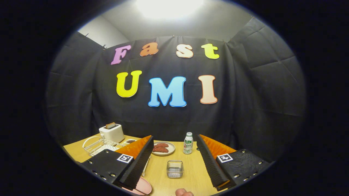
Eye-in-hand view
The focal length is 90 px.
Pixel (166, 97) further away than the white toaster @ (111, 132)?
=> yes
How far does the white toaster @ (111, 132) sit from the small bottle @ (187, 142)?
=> approximately 22.2 in
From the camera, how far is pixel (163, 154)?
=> approximately 19.5 in
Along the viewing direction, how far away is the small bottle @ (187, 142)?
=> approximately 20.1 in
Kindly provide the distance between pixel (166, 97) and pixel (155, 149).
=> approximately 19.7 in
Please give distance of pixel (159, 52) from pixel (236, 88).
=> approximately 35.5 in
